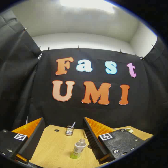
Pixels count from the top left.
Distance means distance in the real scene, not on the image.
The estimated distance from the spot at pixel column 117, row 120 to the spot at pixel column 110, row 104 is 28 cm.
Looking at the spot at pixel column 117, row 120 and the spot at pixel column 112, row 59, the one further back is the spot at pixel column 112, row 59.
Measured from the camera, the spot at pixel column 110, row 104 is 87 cm away.
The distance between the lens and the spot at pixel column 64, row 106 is 85 cm.
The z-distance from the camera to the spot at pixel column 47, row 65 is 105 cm.
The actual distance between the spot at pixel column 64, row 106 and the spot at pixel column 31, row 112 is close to 46 cm.
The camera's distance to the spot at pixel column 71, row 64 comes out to 107 cm.
